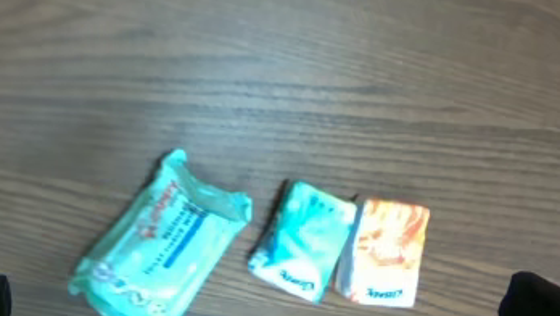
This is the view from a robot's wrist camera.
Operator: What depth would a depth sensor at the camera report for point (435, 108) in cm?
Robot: 43.0 cm.
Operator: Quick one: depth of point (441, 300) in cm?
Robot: 43.4 cm.
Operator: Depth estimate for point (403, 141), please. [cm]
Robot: 42.3 cm.
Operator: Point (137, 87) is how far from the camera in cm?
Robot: 37.0 cm.
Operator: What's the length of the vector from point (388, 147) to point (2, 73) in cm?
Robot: 29.1 cm.
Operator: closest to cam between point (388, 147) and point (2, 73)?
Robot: Point (2, 73).
